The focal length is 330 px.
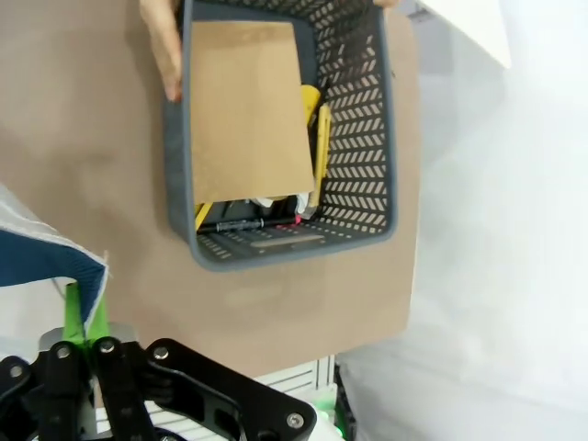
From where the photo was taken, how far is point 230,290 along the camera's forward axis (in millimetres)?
388

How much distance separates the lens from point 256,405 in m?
0.080

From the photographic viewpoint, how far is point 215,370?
0.091 m

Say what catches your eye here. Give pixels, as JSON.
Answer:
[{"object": "tan flat packet", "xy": [246, 110]}]

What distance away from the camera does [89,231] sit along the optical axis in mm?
359

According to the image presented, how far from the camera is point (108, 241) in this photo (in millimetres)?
363

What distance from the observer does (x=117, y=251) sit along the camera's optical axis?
0.365m

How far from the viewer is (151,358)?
0.092m

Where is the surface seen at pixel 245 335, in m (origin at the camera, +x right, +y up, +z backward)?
(-0.061, -0.136, -0.398)

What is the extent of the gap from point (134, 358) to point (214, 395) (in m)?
0.030

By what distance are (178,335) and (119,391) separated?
0.335m

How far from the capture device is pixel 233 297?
1.280 ft

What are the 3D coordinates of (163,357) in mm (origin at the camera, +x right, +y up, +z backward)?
(-41, -41, -93)
